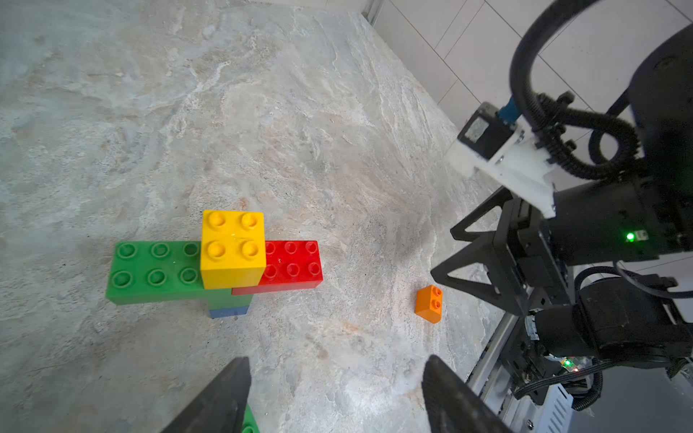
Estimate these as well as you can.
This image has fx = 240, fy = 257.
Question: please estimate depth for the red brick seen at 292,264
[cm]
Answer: 16.8cm.

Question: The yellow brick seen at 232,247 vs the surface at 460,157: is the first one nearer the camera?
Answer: Yes.

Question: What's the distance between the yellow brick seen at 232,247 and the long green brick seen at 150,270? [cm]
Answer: 5.6cm.

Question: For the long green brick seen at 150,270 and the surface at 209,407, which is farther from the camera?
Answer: The long green brick seen at 150,270.

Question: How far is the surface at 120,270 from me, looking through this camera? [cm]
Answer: 13.2cm.

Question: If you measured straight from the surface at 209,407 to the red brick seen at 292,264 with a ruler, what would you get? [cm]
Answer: 10.4cm.

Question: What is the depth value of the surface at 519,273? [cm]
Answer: 19.7cm.

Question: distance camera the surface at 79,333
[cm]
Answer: 18.2cm.

